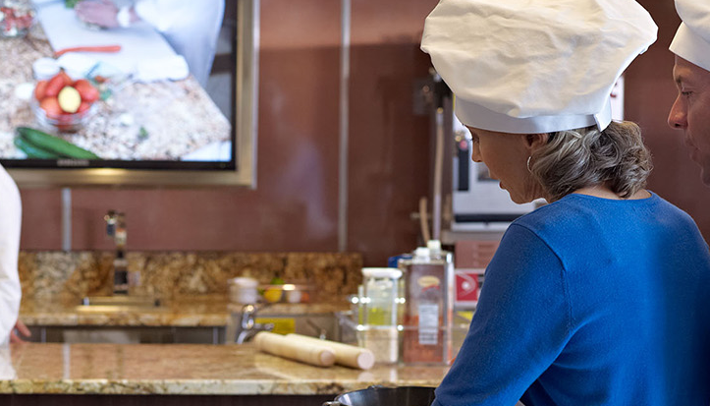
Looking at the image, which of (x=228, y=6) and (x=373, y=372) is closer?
(x=373, y=372)

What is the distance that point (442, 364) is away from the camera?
11.4 feet

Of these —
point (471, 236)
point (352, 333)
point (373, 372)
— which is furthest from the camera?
point (471, 236)

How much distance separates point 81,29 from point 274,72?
2.88 ft

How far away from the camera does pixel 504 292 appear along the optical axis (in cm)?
158

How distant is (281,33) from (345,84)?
0.37m

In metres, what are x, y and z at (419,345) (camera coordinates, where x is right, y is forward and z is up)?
(0.18, 3.47, -0.39)

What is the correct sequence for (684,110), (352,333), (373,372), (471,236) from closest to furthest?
(684,110) → (373,372) → (352,333) → (471,236)

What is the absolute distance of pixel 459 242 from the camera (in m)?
5.31

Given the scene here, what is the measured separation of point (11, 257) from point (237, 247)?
2.11 meters

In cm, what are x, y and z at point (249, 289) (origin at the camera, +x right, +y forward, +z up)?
(-45, 539, -37)

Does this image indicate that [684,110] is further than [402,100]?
No

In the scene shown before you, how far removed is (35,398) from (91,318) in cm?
183

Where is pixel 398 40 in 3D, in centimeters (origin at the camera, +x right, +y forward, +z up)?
(19, 578, 73)

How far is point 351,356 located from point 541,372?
1802 mm

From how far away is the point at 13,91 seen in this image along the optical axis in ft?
17.7

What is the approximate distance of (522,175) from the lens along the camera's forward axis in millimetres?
1724

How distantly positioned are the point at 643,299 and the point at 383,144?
4.19 meters

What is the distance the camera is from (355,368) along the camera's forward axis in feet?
11.2

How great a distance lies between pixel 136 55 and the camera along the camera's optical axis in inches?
216

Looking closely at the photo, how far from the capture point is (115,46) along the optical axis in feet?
18.0

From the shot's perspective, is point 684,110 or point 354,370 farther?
point 354,370

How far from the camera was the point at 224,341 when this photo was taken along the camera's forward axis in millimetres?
5138
